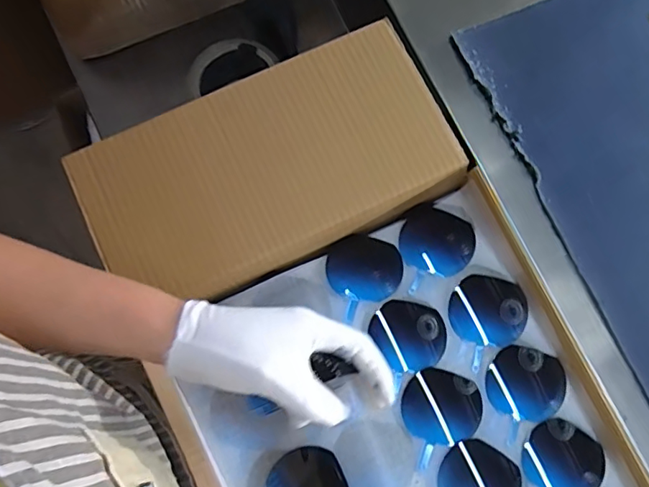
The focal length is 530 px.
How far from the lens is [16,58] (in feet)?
4.334

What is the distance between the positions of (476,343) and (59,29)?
0.496 metres

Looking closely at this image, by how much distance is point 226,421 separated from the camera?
1.403ft

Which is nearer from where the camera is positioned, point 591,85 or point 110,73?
point 591,85

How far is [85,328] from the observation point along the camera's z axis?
0.319 metres

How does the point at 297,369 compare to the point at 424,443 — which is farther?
the point at 424,443

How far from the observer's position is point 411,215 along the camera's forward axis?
474 mm

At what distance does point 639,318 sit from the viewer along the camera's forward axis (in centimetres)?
39.3

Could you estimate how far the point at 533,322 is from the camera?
42.2cm

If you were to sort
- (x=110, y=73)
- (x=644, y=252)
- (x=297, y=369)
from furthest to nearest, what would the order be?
(x=110, y=73) → (x=644, y=252) → (x=297, y=369)

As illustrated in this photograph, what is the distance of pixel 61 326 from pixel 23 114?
53.84 inches

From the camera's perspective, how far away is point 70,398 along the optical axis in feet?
0.939

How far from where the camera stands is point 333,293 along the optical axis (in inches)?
17.36

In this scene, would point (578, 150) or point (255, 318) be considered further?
point (578, 150)

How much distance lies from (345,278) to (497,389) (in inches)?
6.07

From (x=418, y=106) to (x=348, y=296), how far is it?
16.7cm

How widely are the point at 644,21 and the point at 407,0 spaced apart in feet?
1.037

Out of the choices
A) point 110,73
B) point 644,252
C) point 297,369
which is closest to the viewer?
point 297,369

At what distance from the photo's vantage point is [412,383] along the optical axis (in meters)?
0.421

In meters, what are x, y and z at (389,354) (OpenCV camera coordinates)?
(0.054, 0.092, 0.431)

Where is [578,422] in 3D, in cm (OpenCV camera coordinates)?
(20.3, 14.3, 40.3)

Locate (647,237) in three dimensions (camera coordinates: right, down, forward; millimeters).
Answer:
(258, -4, 405)

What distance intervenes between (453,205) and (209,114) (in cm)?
21.9
